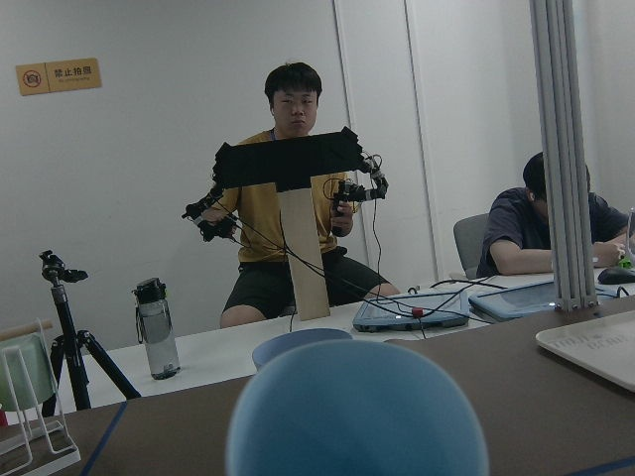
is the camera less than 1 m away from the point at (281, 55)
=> no
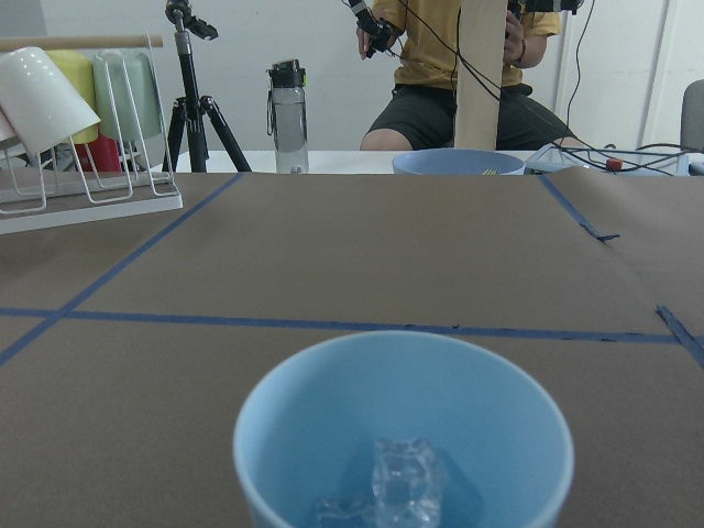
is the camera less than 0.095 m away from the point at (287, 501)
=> no
